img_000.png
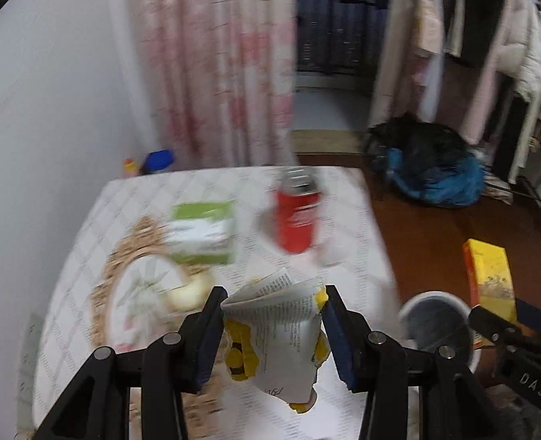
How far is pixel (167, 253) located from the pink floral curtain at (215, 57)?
74.4 centimetres
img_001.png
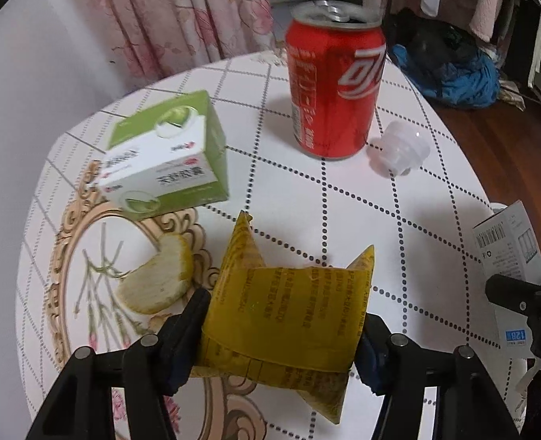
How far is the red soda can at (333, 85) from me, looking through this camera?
12.6 centimetres
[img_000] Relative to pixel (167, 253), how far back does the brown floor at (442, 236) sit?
53.4 centimetres
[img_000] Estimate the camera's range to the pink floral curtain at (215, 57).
73.0 centimetres
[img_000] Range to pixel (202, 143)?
96.7 centimetres
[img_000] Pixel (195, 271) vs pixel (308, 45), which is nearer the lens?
Pixel (195, 271)
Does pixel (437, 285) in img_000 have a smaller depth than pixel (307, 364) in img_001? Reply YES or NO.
NO
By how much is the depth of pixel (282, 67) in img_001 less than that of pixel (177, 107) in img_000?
57.6 centimetres
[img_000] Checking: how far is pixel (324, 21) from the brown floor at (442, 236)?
217.8 centimetres
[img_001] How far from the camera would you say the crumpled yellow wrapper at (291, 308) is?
8.0 centimetres
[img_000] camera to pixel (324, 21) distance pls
174.8 centimetres
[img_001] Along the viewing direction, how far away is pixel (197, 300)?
9.3 centimetres
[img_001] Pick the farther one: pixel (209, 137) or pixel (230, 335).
Pixel (209, 137)
